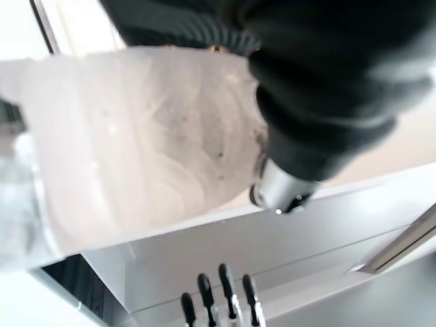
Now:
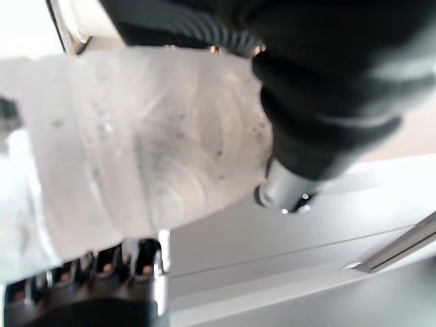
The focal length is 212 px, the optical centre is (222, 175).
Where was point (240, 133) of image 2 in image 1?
moved
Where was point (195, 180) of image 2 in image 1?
moved
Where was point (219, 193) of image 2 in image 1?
moved
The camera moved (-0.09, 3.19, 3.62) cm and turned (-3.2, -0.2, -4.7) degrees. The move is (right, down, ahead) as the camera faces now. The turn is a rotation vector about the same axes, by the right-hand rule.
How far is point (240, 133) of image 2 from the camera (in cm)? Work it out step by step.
Match in image 1: it moved, so can't triangulate
Estimated depth ~ 9.4 cm
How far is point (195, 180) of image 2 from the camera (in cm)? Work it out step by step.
Match in image 1: it moved, so can't triangulate
Estimated depth ~ 9.3 cm
